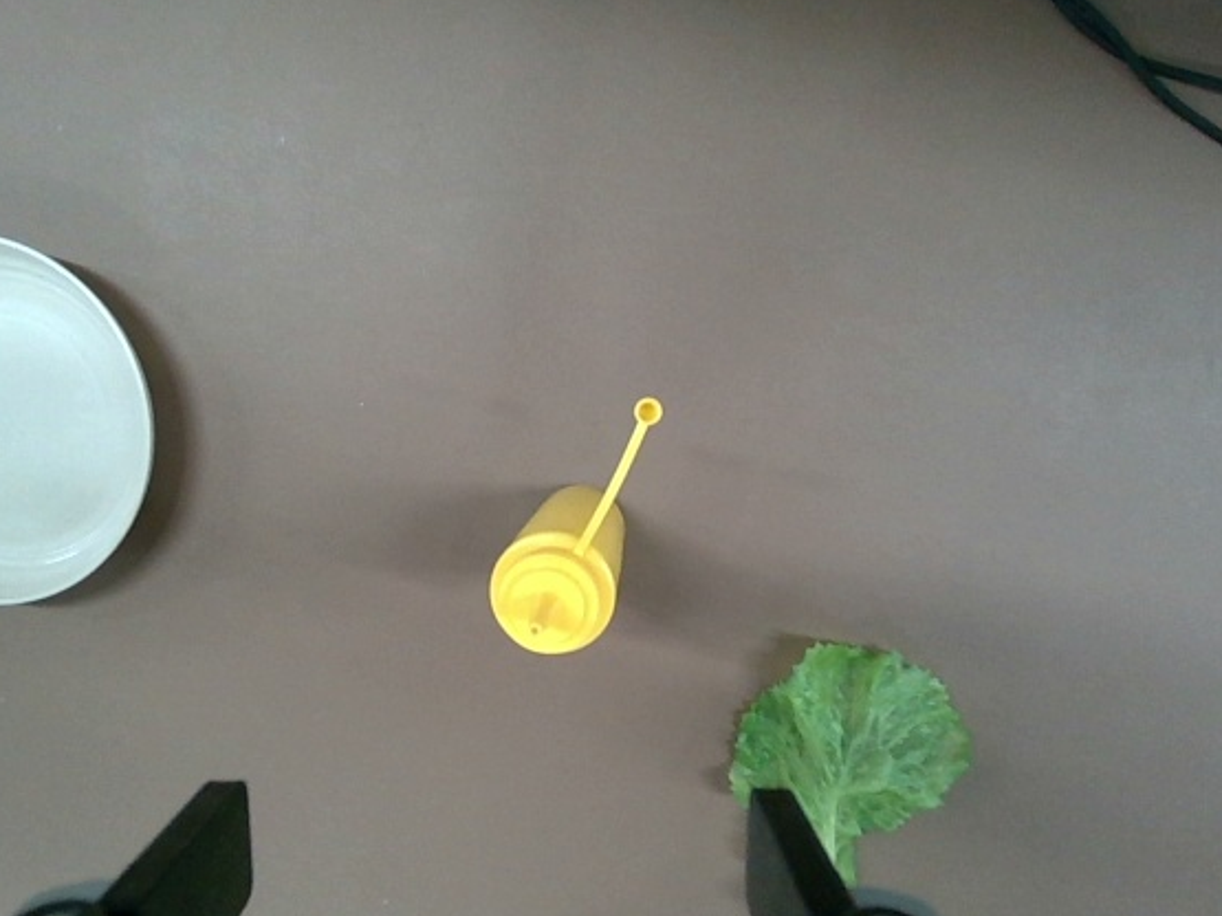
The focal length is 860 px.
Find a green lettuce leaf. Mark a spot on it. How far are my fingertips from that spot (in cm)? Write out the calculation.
Where the fingertips would meet: at (506, 807), depth ~ 16.4 cm
Green lettuce leaf: at (855, 743), depth ~ 44.2 cm
Forward = object depth - fingertip depth = 44.2 - 16.4 = 27.8 cm
Right of the fingertips ~ 16.3 cm
Down from the fingertips ~ 6.9 cm
Distance = sqrt(forward**2 + right**2 + down**2) = sqrt(27.8**2 + 16.3**2 + 6.9**2) = 33.0 cm
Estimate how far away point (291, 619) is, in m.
0.48
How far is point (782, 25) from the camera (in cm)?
41.1
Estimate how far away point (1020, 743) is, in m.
0.45
